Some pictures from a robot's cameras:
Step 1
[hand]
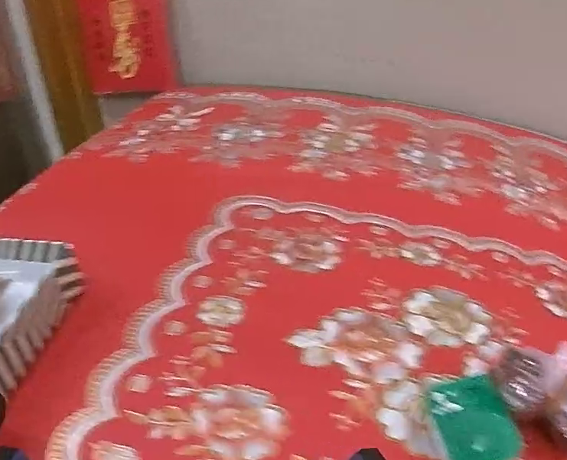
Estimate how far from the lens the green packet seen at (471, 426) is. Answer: Along the camera's viewing axis, the green packet seen at (471, 426) is 20.1 cm out.
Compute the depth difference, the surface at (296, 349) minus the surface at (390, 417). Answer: From the viewpoint, the surface at (296, 349) is farther than the surface at (390, 417) by approximately 3.8 cm.
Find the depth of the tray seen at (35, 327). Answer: The depth of the tray seen at (35, 327) is 24.6 cm.
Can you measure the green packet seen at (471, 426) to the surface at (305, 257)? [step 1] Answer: The green packet seen at (471, 426) and the surface at (305, 257) sit about 17.0 cm from each other.
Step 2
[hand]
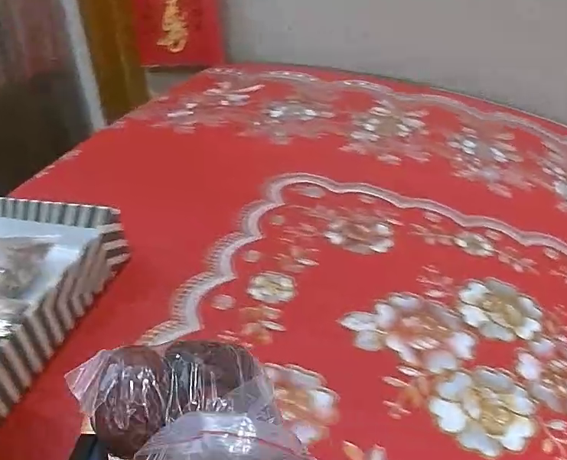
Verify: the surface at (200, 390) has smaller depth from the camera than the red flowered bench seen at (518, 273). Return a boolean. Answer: True
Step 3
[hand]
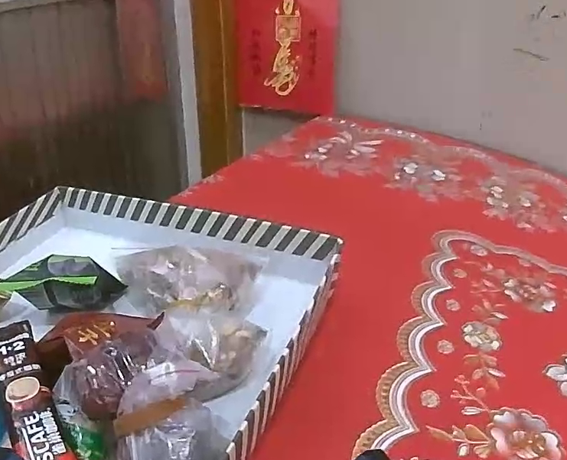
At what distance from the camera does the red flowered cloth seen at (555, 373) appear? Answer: The z-distance from the camera to the red flowered cloth seen at (555, 373) is 24.9 cm.
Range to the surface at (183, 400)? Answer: Along the camera's viewing axis, the surface at (183, 400) is 15.8 cm out.
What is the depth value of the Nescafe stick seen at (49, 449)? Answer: The photo places the Nescafe stick seen at (49, 449) at a depth of 14.1 cm.
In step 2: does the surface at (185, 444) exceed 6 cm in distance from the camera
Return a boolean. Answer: True
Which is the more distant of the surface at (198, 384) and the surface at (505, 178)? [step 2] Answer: Ranking the surface at (198, 384) and the surface at (505, 178) by depth, the farther comes out as the surface at (505, 178).
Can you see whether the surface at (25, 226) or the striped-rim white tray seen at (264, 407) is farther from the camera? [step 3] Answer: When the surface at (25, 226) and the striped-rim white tray seen at (264, 407) are compared by camera distance, the farther is the surface at (25, 226).
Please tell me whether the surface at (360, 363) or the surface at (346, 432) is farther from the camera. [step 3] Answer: Comparing the surface at (360, 363) with the surface at (346, 432), the object at greater depth is the surface at (360, 363).
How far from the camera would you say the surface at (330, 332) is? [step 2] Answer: Measured from the camera, the surface at (330, 332) is 25.2 cm away.
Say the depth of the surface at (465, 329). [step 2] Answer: In camera coordinates, the surface at (465, 329) has a depth of 25.6 cm.
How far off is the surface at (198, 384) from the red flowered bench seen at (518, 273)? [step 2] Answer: The red flowered bench seen at (518, 273) and the surface at (198, 384) are 26.9 cm apart.
